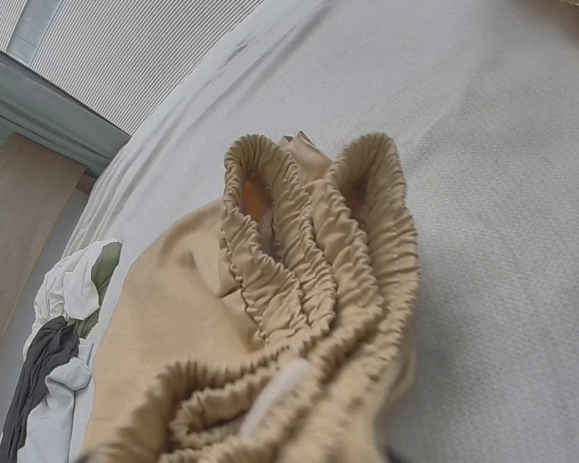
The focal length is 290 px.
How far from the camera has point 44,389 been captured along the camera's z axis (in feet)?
0.937

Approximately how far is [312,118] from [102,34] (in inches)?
47.14

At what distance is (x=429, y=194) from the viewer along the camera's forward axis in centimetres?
13.2

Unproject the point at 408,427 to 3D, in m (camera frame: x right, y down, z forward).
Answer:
(0.045, 0.067, 0.089)

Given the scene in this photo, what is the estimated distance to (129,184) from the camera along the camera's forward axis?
1.730 ft

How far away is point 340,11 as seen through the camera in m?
0.312

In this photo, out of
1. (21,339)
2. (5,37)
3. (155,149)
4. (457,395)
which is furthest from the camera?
(5,37)

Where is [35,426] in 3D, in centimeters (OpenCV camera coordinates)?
(-34.0, 26.3, 24.9)

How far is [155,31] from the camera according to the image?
0.932m

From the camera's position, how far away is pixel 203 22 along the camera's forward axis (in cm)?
94.3

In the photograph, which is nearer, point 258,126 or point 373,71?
point 373,71

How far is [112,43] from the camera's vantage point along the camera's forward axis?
92.2 centimetres

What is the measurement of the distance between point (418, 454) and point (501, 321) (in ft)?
0.175

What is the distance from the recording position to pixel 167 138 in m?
0.523

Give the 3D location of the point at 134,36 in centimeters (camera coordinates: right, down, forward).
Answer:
(-55.8, -77.6, 92.7)

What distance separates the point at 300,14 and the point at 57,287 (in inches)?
24.31

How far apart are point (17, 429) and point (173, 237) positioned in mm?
440

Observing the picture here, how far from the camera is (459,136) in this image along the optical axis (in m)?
0.134

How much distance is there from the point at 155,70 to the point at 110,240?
0.915m

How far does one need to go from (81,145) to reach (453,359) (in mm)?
1425

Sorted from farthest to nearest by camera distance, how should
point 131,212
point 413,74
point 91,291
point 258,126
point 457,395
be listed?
1. point 131,212
2. point 91,291
3. point 258,126
4. point 413,74
5. point 457,395

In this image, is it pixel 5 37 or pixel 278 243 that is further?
pixel 5 37

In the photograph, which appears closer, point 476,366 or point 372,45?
point 476,366
